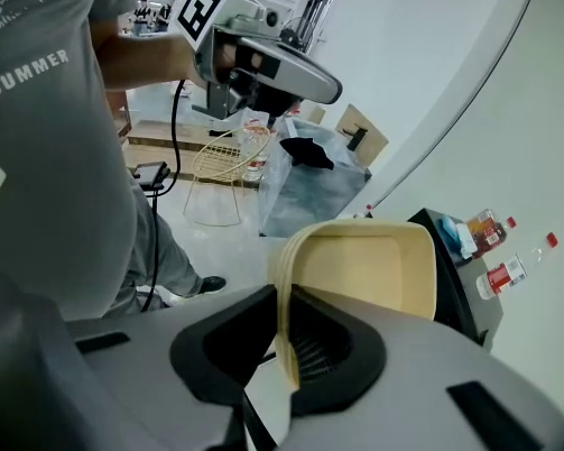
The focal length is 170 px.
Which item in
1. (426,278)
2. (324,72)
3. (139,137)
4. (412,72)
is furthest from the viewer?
(139,137)

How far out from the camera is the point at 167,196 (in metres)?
1.243

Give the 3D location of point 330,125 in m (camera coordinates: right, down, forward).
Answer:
(0.447, -0.923, 1.368)

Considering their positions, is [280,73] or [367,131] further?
[367,131]

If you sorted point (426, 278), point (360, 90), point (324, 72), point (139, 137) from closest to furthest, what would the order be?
point (324, 72), point (426, 278), point (360, 90), point (139, 137)

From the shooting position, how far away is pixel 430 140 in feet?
2.274

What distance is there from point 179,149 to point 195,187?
0.451 meters

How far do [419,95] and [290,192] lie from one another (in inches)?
35.36

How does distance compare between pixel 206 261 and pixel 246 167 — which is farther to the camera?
pixel 246 167

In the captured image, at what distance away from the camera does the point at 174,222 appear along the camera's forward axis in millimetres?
1162

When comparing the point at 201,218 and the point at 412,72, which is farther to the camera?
the point at 201,218

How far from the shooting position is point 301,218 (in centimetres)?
120.3

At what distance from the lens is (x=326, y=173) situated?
2.779ft

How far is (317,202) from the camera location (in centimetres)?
106.6

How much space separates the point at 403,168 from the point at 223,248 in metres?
1.323

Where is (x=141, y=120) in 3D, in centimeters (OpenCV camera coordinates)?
(-151.2, -107.4, 129.7)

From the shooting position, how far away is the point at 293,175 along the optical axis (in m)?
0.836

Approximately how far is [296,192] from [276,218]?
27.9 centimetres

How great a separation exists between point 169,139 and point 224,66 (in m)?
1.642

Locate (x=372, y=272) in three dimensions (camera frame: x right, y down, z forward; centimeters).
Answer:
(8.7, 4.6, 15.0)

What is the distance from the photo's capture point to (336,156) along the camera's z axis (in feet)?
3.125

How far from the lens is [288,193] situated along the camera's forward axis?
0.958 metres

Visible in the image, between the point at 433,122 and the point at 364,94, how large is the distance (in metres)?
0.571
